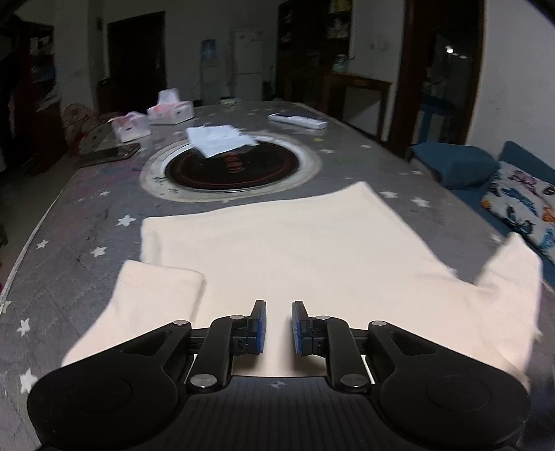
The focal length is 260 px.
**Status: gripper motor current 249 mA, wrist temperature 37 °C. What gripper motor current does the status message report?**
The status message reports a gripper motor current of 249 mA.

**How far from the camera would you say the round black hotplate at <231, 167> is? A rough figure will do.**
404 mm

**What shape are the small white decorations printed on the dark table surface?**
Star-shaped

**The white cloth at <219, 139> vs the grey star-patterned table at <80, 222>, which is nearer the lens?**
the grey star-patterned table

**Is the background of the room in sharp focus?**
No, the background of the room appears soft and blurred.

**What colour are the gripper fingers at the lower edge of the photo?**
Black

